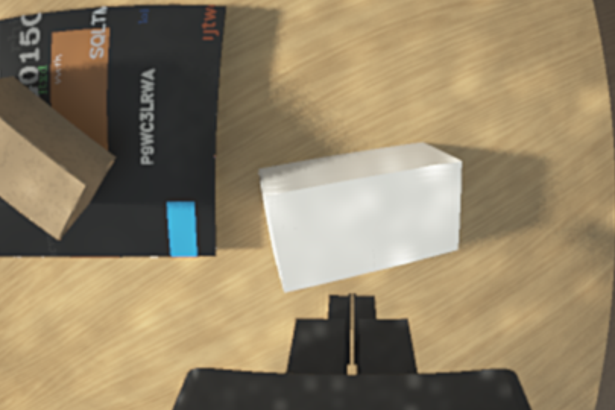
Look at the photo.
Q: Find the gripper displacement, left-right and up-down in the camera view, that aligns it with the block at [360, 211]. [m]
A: right by 0.005, up by 0.022
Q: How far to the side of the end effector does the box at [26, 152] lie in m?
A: left by 0.139
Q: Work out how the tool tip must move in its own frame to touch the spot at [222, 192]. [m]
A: left by 0.077, up by 0.026, forward by 0.074
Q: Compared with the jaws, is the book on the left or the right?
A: left
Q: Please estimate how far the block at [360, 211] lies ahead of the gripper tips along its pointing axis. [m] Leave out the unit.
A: 0.049
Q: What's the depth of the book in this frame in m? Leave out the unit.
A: 0.163
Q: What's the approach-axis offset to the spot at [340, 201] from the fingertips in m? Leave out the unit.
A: 0.046
